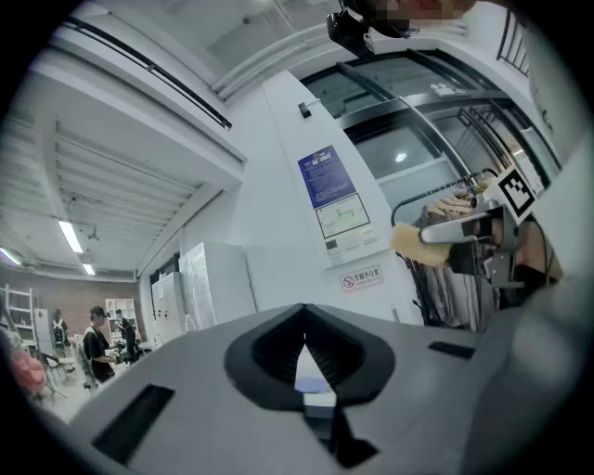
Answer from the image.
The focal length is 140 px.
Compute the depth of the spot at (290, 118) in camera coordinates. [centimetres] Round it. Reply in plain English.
Depth: 119 centimetres.

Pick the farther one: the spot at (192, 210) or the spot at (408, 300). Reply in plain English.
It's the spot at (192, 210).

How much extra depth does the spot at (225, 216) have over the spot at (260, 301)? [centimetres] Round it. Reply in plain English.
It's 31 centimetres deeper.

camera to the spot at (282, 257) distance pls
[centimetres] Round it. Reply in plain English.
Approximately 99 centimetres.

